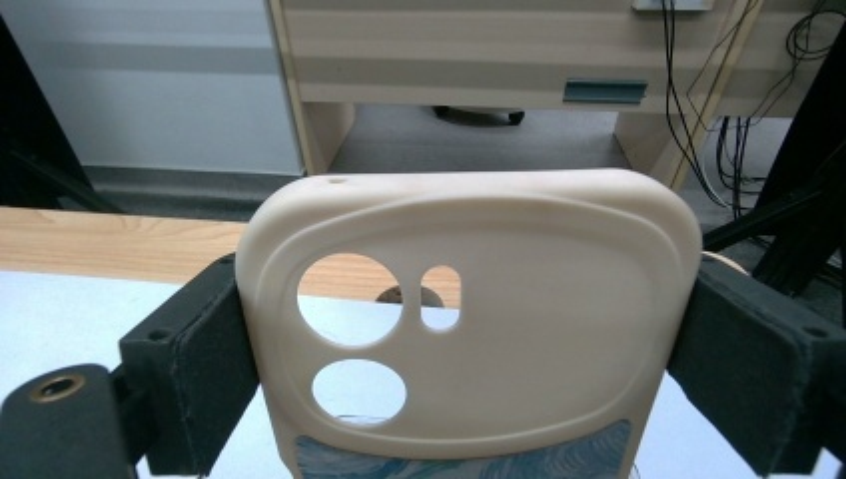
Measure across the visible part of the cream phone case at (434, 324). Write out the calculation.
True size ≈ 8.3 cm
Opposite edges: (246, 324), (679, 324)
Size in the image = 679 - 246 = 433 px
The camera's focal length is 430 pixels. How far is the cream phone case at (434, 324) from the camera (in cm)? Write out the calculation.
Distance = focal length * true size / size in the image = 430 * 8.3 / 433 = 8.2 cm
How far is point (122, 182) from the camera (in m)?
1.583
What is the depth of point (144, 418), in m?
0.063
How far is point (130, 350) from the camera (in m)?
0.062
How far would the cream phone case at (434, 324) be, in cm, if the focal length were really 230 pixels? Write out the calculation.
Distance = focal length * true size / size in the image = 230 * 8.3 / 433 = 4.4 cm
